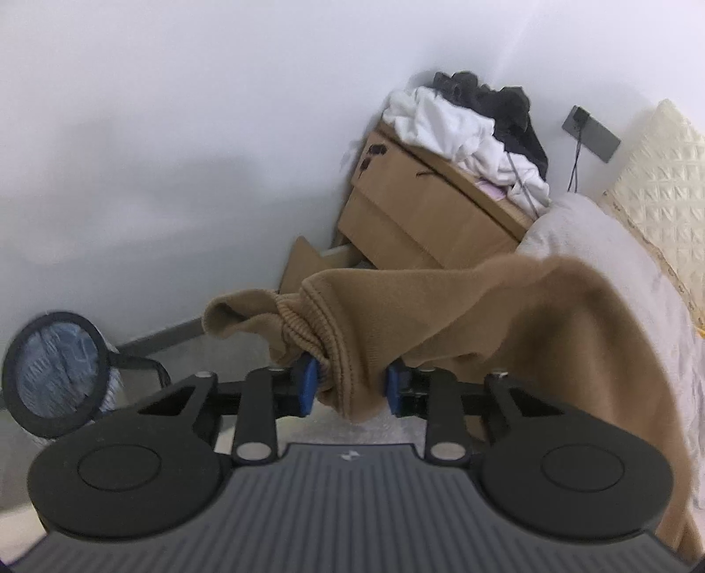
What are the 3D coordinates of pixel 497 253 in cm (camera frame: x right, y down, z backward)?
(28.1, -4.6, -60.4)

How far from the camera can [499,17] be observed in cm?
64.7

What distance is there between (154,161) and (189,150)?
6.4cm

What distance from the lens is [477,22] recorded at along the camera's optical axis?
62.7 centimetres

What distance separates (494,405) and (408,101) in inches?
27.94

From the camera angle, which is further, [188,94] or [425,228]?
[425,228]

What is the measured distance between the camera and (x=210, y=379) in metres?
0.090

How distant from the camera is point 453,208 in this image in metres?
0.638

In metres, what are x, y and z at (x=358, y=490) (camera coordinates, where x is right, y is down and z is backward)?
(0.001, 0.038, -0.050)

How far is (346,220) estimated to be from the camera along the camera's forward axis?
34.95 inches

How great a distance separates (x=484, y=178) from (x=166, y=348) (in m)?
0.901

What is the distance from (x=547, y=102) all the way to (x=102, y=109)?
112.4 cm

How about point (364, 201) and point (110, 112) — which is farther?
point (364, 201)

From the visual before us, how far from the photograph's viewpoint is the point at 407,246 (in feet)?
2.487

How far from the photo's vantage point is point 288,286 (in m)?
0.937

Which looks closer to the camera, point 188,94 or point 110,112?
point 110,112

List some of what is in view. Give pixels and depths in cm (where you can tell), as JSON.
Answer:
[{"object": "cardboard box", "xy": [419, 212], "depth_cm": 69.6}, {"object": "brown sleeve", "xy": [441, 309]}, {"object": "black-rimmed bin", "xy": [53, 366]}]

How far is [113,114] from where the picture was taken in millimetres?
340
